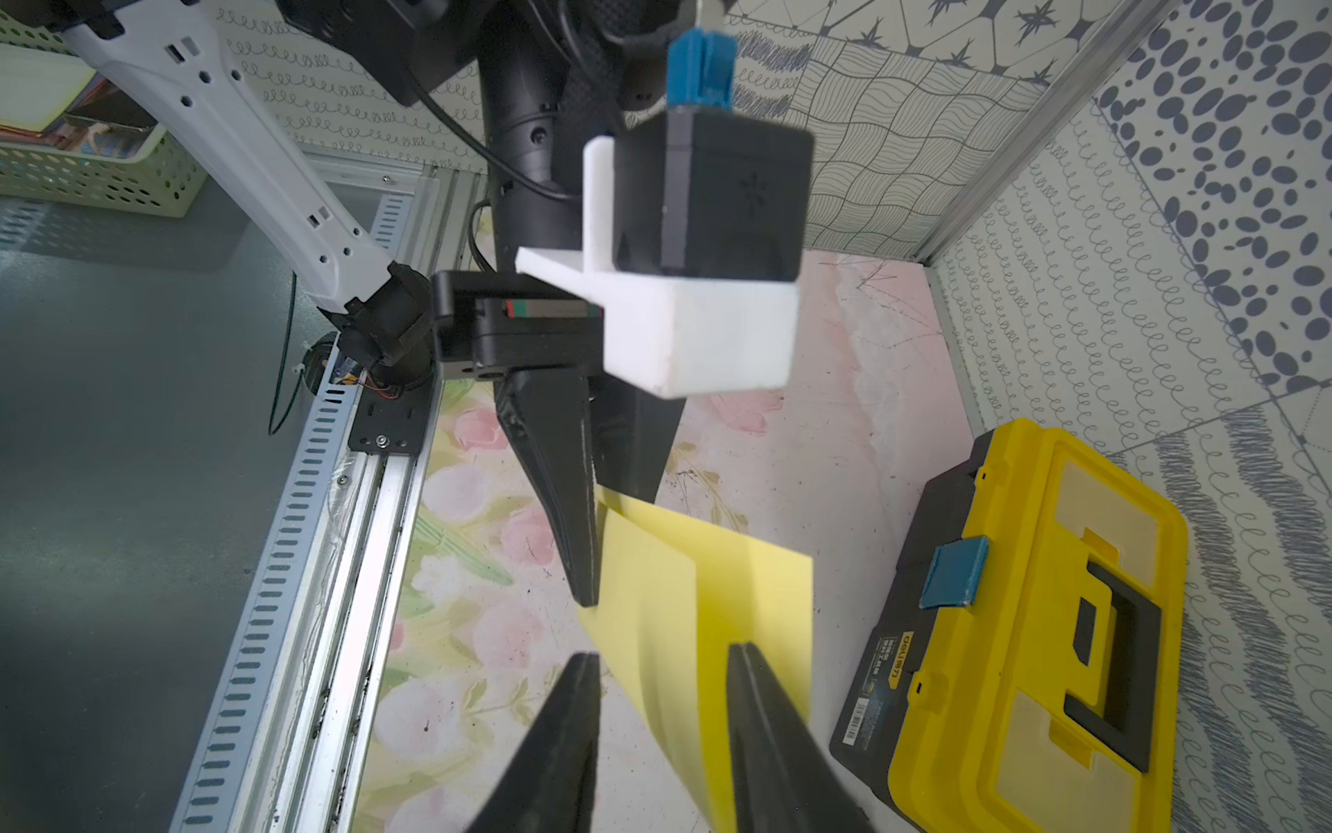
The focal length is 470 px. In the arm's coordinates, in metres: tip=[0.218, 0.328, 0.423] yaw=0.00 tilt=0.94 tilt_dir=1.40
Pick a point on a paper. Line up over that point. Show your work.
Paper: at (663, 629)
Going straight down, the gripper lands at: (634, 668)
Offset right in the image ≈ 0.005 m
Offset up in the image ≈ 0.009 m
Image right, in the arm's axes = (cos(yaw), sin(yaw)) = (cos(0.00), sin(0.00)) = (1.000, 0.000)
Image up, in the arm's axes = (-sin(yaw), cos(yaw)) = (0.000, 1.000)
Move = offset right × image right + offset up × image up = 0.005 × (1.000, 0.000) + 0.009 × (0.000, 1.000) = (0.005, 0.009) m
Target = tip + move = (0.218, 0.328) + (0.005, 0.009) = (0.223, 0.337) m
Length of the move = √(0.005² + 0.009²) = 0.010 m
Already lined up (within 0.02 m)? 0.010 < 0.02, so yes
